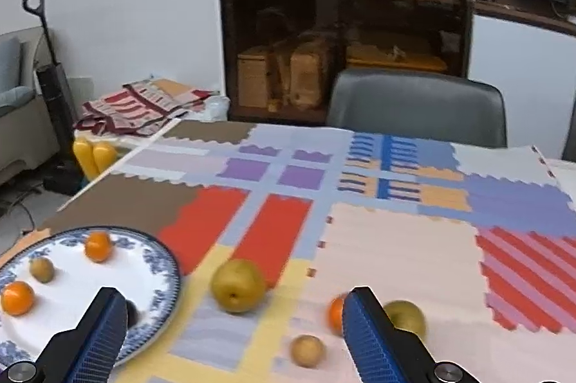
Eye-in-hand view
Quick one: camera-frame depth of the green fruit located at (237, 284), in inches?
About 13.1 in from the camera.
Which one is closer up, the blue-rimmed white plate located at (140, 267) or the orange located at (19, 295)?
the orange
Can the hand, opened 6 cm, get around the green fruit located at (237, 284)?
yes
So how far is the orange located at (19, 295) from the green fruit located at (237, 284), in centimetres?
Around 21.5 cm, point to point.
